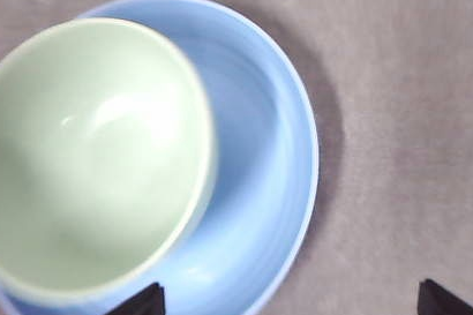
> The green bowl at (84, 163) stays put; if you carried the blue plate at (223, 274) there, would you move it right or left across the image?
left
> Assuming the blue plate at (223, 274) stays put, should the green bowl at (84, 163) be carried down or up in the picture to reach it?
down
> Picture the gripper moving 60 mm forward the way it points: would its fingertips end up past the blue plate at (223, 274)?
no
